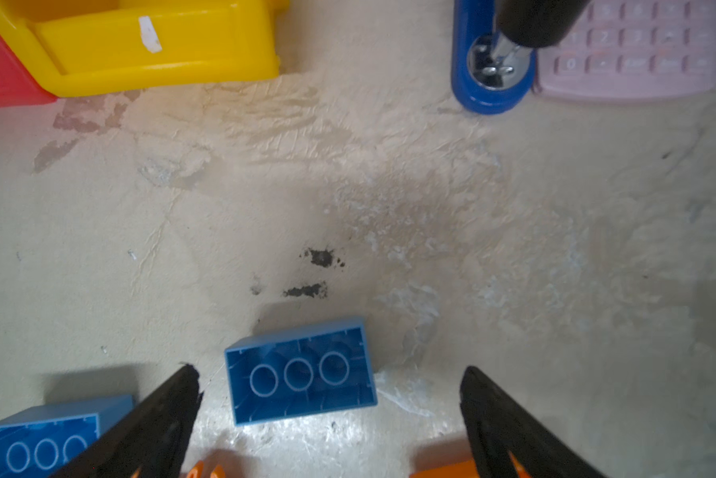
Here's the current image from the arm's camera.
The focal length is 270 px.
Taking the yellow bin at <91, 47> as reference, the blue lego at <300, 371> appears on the right side in the photo.
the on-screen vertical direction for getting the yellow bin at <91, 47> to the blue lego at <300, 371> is down
